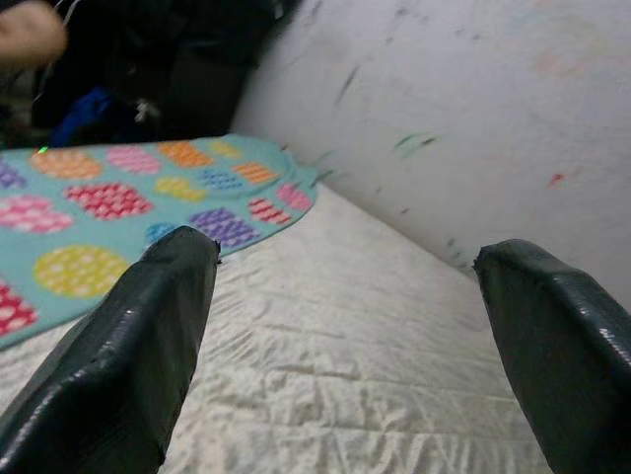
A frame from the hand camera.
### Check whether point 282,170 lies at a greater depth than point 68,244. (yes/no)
Yes

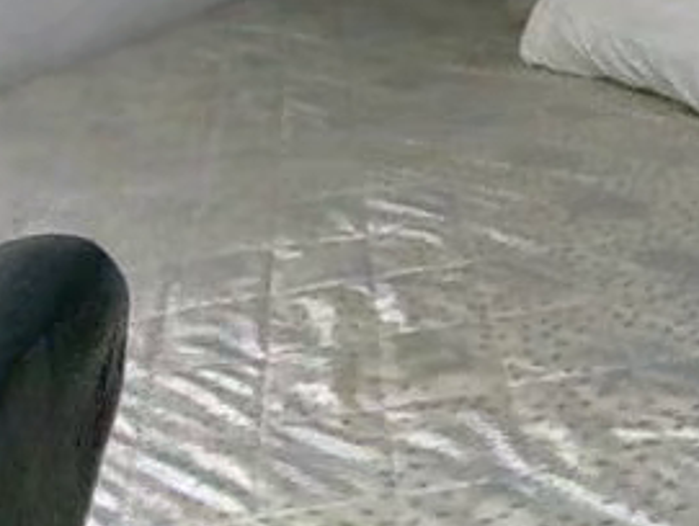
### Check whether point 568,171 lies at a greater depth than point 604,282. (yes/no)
Yes

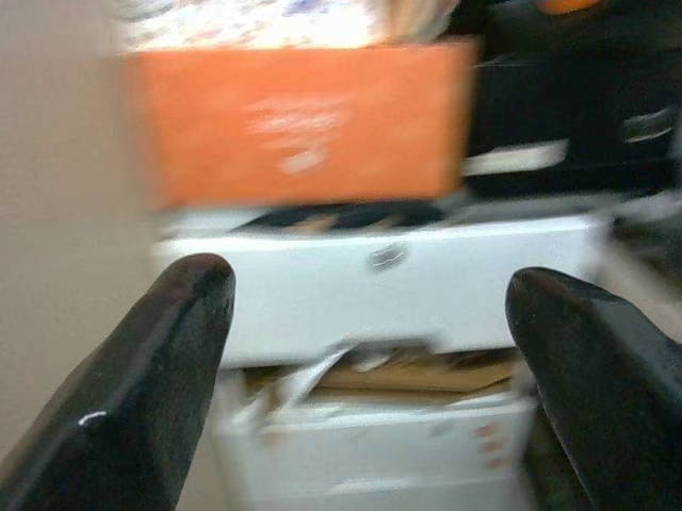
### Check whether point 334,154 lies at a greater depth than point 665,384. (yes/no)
Yes

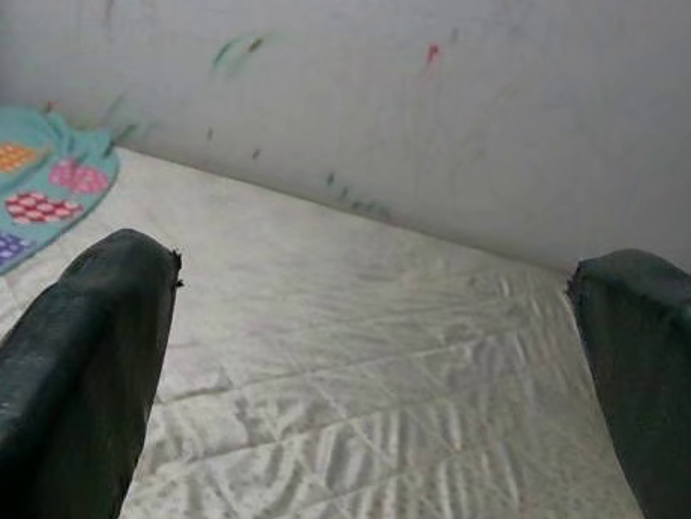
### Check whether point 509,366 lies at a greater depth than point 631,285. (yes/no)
Yes

